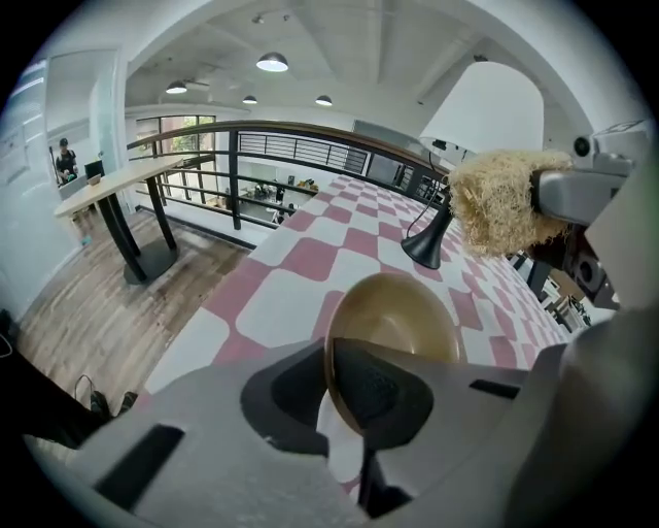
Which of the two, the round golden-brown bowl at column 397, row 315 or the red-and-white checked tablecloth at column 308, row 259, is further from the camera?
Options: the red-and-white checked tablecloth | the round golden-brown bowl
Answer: the red-and-white checked tablecloth
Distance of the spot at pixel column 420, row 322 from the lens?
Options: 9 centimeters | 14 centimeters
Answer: 14 centimeters
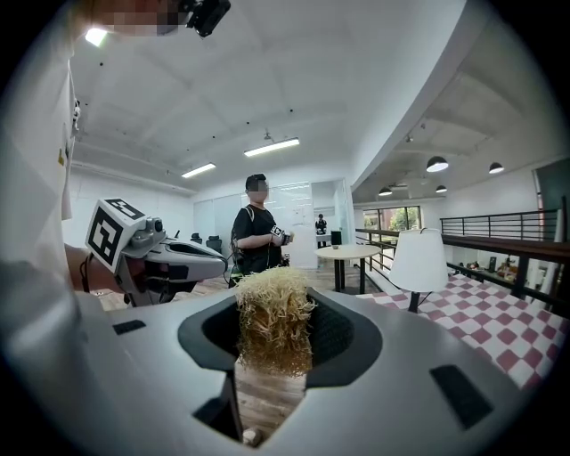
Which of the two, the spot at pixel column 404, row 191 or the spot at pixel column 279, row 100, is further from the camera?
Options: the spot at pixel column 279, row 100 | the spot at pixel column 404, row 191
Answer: the spot at pixel column 404, row 191
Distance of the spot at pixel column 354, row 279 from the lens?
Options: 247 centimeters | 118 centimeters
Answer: 247 centimeters
